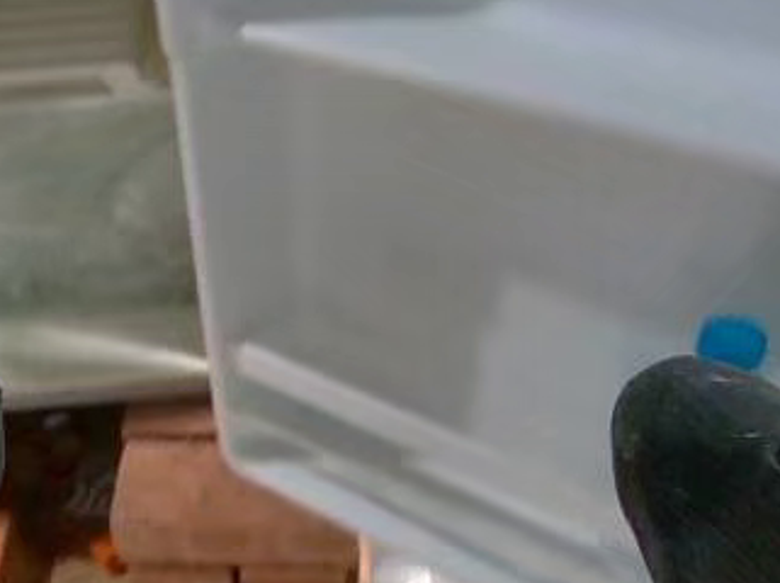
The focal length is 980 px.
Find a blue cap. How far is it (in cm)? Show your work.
Pixel: (735, 341)
Opposite edges: (700, 329), (765, 349)
Size in the image = sqrt((765 - 700)^2 + (349 - 329)^2) = 68 px
Actual size ≈ 2.9 cm
Distance = focal length * actual size / size in the image = 980 * 2.9 / 68 = 41.8 cm
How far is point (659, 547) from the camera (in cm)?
9.3
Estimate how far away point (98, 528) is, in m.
1.006
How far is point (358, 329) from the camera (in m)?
0.588
